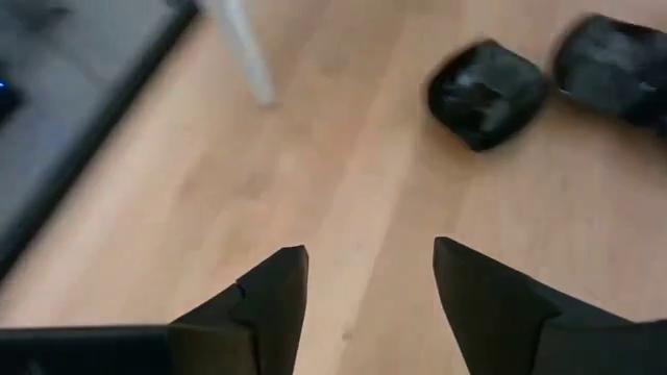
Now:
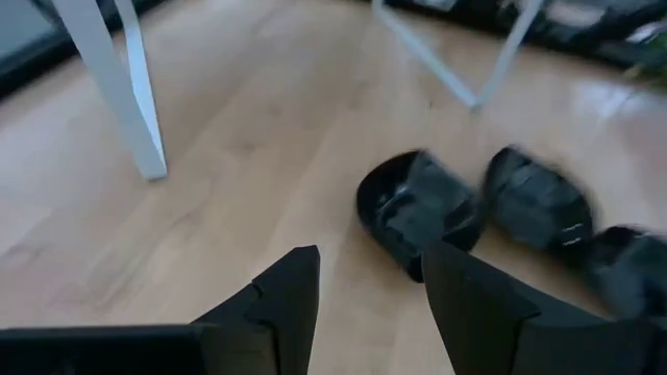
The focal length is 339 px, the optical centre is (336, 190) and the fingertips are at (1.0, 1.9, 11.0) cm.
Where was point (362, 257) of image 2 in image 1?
[433, 144]
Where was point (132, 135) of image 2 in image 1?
[243, 69]
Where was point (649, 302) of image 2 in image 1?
out of view
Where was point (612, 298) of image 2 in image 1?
out of view
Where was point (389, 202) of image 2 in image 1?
[452, 92]
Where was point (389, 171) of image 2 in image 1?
[453, 67]
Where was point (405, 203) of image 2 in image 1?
[470, 92]
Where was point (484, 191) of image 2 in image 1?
[552, 67]
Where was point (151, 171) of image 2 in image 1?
[264, 98]
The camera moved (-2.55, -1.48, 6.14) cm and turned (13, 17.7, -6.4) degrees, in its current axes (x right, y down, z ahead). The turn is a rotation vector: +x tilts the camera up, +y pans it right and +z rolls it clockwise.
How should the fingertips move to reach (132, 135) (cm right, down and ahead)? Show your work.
Same point in image 1: (243, 69)
Lens distortion: small, but the shift is too small to rely on once the turn is undone
Estimated depth ~ 21.2 cm
Right of the camera ~ -12.9 cm
Down from the camera ~ -3.5 cm
From the fingertips = (right, down, depth) - fingertips = (-12.9, -3.5, 21.2) - (1.0, 1.9, 11.0) = (-13.9, -5.4, 10.2) cm
Would the fingertips close on that exact spot? no
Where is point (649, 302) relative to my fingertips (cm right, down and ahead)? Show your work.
Same point in image 1: out of view, so can't triangulate
Estimated depth ~ 20.3 cm
Right of the camera ~ 19.0 cm
Down from the camera ~ 6.8 cm
From the fingertips = (right, down, depth) - fingertips = (19.0, 6.8, 20.3) - (1.0, 1.9, 11.0) = (18.0, 4.9, 9.3) cm
Would the fingertips close on that exact spot? no
